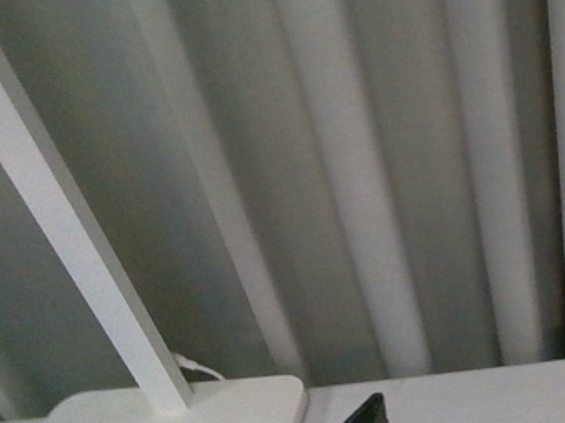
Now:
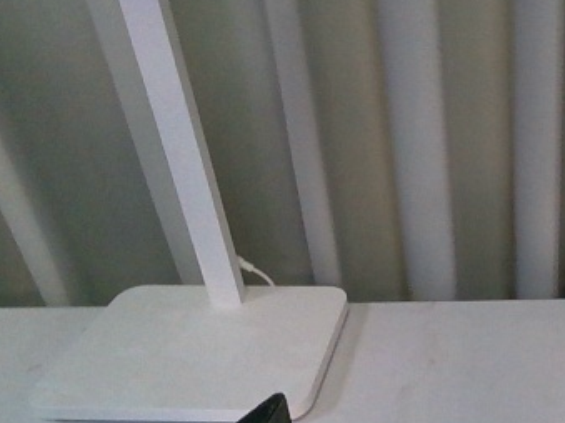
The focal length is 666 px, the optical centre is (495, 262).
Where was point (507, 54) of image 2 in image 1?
[452, 102]
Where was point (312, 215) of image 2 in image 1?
[257, 299]
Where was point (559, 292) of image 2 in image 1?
[545, 349]
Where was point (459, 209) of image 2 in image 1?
[422, 272]
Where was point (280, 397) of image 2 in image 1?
on the gripper
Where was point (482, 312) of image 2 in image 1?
[459, 385]
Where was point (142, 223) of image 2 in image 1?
[79, 319]
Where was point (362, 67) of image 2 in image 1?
[290, 132]
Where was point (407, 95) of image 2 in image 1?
[342, 163]
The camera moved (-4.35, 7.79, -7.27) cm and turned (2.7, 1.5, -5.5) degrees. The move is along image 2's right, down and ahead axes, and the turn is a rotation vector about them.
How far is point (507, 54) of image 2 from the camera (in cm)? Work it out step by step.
Match in image 1: (452, 102)
Lens distortion: small
Corrected for the turn = (452, 102) rotated by (-2.7, -1.5, 5.5) degrees = (449, 130)
Shift in y = 130 - 54 = 76 px
Pixels from centre = 130 - 262 = -132 px
Depth = (focal length × move down - pixels from centre × move ahead) / shift = (666 × 7.79 - (-132) × (-7.27)) / 76 = (5188.14 - 959.64) / 76 = 4228.5 / 76 = 55.6 cm
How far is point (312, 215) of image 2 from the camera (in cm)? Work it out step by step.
Match in image 1: (257, 299)
Lens distortion: small
Corrected for the turn = (257, 299) rotated by (-2.7, -1.5, 5.5) degrees = (232, 307)
Shift in y = 307 - 215 = 92 px
Pixels from centre = 307 - 262 = 45 px
Depth = (focal length × move down - pixels from centre × move ahead) / shift = (666 × 7.79 - 45 × (-7.27)) / 92 = (5188.14 - (-327.15)) / 92 = 5515.29 / 92 = 59.9 cm
